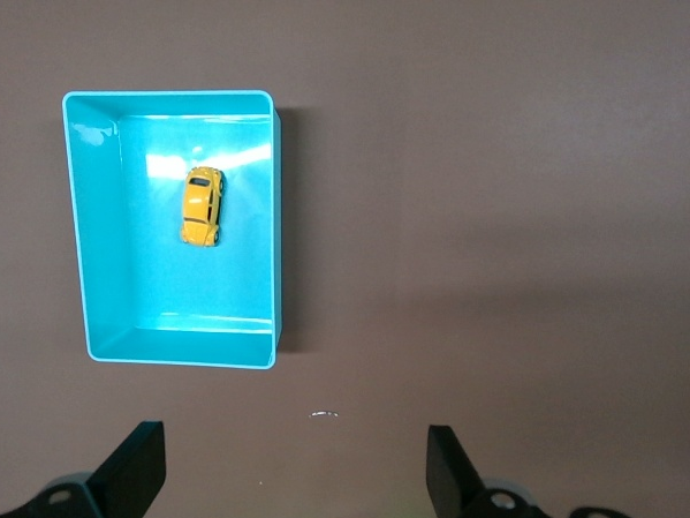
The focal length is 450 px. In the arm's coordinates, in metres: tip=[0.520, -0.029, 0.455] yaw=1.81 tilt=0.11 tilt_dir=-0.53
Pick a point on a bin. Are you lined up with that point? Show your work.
Bin: at (277, 231)
Spot straight below the gripper: (344, 270)
Error right in the picture ≈ -0.079 m
Error up in the picture ≈ 0.058 m
Picture right, in the arm's axes = (cos(yaw), sin(yaw)) = (cos(1.81), sin(1.81)) = (-0.237, 0.972)
Picture up, in the arm's axes = (-sin(yaw), cos(yaw)) = (-0.972, -0.237)
Move = error right · picture right + error up · picture up = -0.079 · (-0.237, 0.972) + 0.058 · (-0.972, -0.237) = (-0.038, -0.091) m
Target = tip + move = (0.520, -0.029) + (-0.038, -0.091) = (0.482, -0.120) m
Distance to move = √((-0.038)² + (-0.091)²) = 0.099 m
Lined up (within 0.02 m)? 0.099 ≥ 0.02, so no
